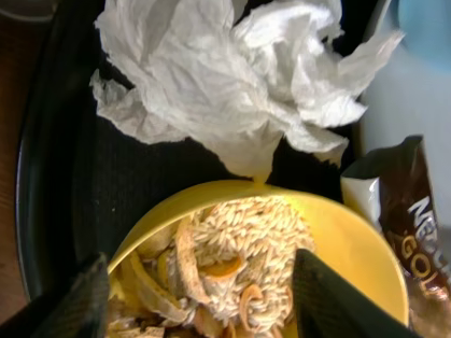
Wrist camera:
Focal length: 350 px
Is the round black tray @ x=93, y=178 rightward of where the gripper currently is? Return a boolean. false
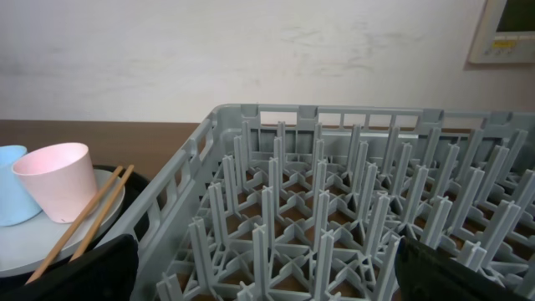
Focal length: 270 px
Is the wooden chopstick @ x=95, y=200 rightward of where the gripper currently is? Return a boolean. false
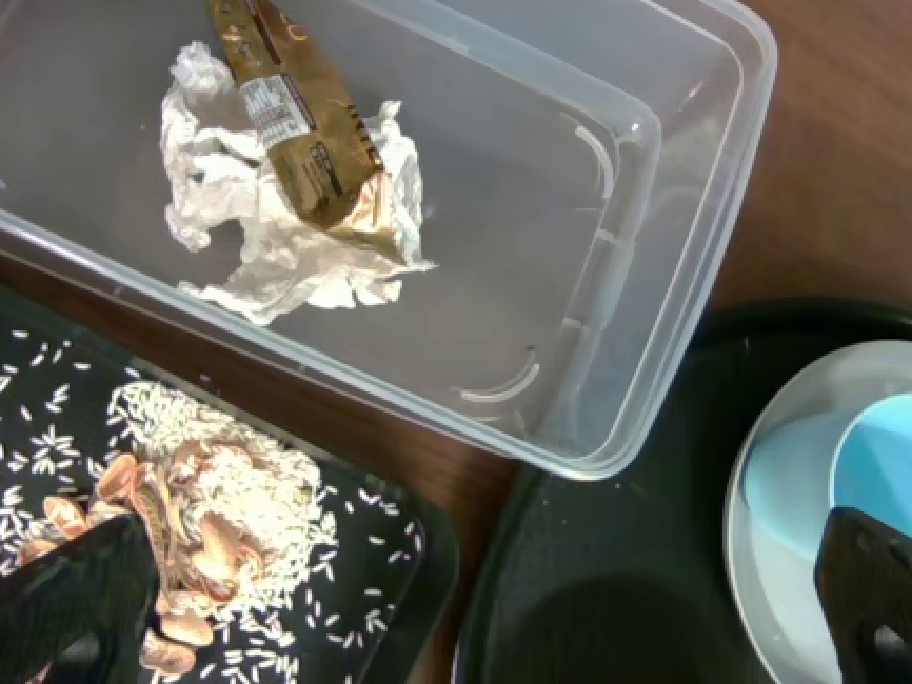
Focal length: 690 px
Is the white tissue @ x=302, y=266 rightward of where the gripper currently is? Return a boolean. false
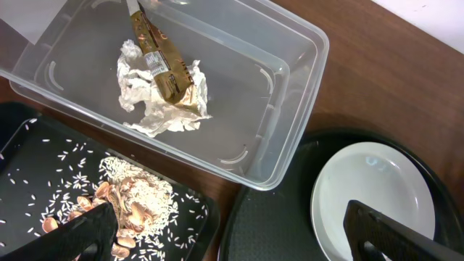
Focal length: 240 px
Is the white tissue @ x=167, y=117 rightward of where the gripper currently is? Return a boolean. false
